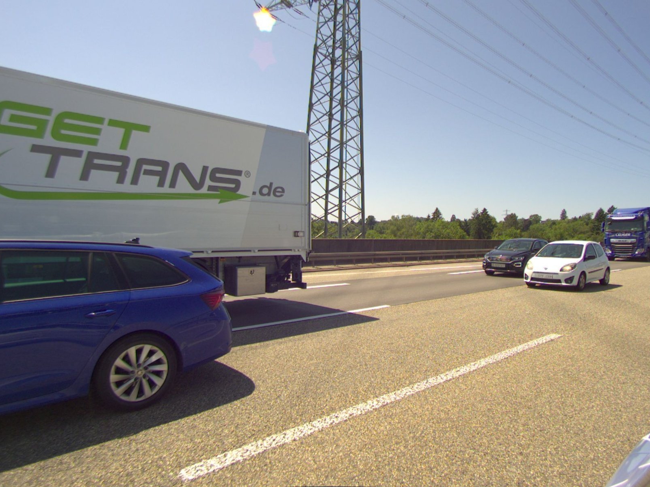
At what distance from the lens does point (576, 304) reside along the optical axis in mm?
9298

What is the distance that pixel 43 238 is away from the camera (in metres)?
3.77

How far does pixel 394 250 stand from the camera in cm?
2403

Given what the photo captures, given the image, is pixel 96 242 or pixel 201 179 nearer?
pixel 96 242

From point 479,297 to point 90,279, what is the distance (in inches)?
359

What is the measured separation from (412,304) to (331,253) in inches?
404

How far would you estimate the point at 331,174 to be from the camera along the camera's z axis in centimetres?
5642

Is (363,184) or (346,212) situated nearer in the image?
(346,212)

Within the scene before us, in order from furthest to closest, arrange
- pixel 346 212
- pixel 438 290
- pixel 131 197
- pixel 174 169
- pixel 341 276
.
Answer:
pixel 346 212 → pixel 341 276 → pixel 438 290 → pixel 174 169 → pixel 131 197

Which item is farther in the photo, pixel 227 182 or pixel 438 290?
pixel 438 290

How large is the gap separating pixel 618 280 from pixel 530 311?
9044 millimetres

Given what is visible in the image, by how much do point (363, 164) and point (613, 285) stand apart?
42432 millimetres

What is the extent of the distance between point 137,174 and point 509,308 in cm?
774

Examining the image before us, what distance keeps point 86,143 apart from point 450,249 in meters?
25.0

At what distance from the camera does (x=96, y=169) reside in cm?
606

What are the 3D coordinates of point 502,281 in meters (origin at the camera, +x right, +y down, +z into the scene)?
(6.16, 1.29, 13.87)

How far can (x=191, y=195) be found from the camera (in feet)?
22.8

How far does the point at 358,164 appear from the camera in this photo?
176 ft

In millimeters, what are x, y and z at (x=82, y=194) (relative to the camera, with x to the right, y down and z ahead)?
(-3530, -685, 5937)

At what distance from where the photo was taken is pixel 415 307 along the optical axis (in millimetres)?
8934

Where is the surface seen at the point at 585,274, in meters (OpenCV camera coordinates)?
(7.83, 0.90, 12.00)

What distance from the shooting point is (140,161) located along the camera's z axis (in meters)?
6.43

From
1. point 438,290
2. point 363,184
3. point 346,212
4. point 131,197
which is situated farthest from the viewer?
point 363,184
